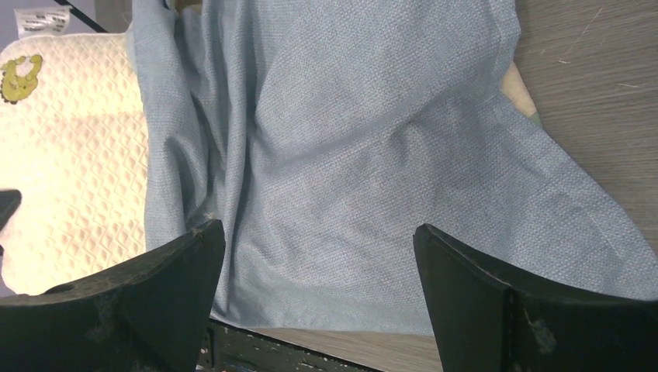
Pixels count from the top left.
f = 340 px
Distance from the fingertips to the cream pillow at column 71, row 114: 34.9 cm.
The approach depth from the fingertips to the grey-blue cloth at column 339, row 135 is about 13.9 cm.
To reach the grey-blue cloth, the hand has to go right.
